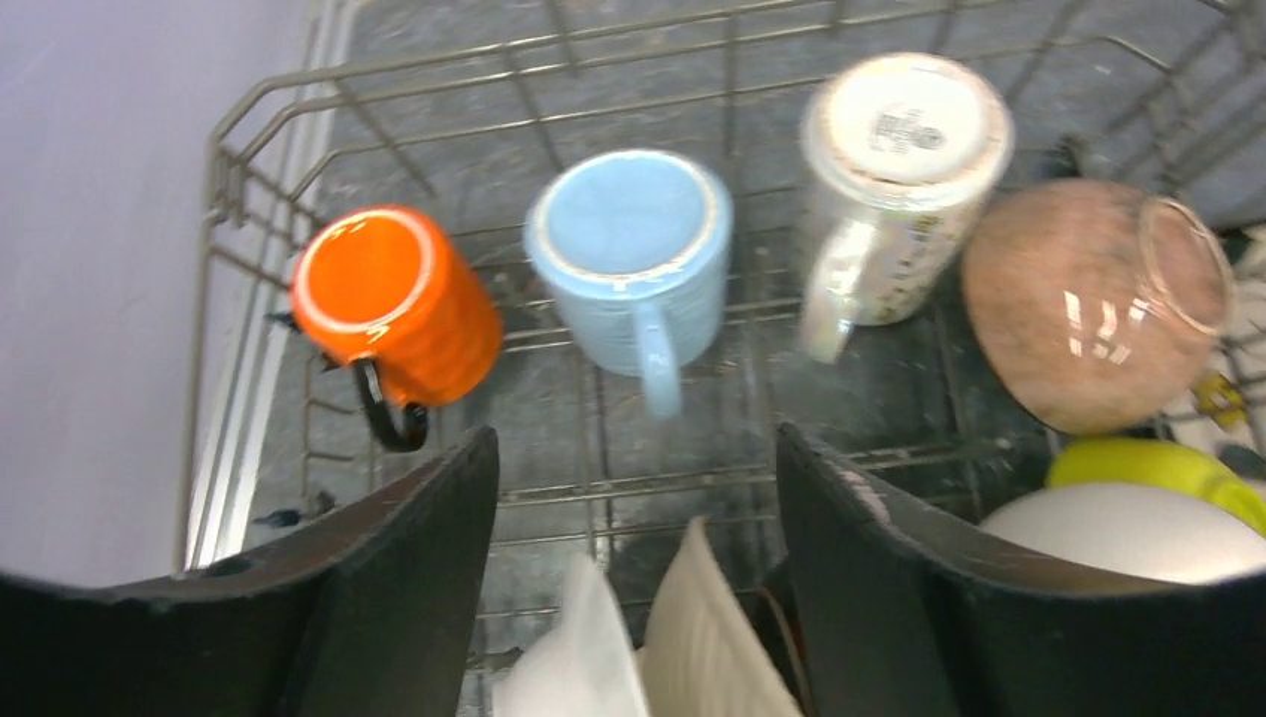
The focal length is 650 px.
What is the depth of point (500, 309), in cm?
43.7
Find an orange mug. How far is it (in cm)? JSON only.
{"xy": [396, 306], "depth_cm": 31.1}
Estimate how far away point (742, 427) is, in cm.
40.7
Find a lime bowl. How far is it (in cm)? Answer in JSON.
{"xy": [1150, 465], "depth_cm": 28.5}
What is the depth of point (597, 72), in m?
0.478
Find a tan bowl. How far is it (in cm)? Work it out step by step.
Location: (1090, 299)
Endpoints: (1043, 182), (1158, 412)
Span in pixels = sqrt((1158 - 1043)^2 + (412 - 182)^2) = 257 px
Physical span ≈ 11.5 cm
Distance = focal length * physical span / span in pixels = 650 * 11.5 / 257 = 29.1 cm
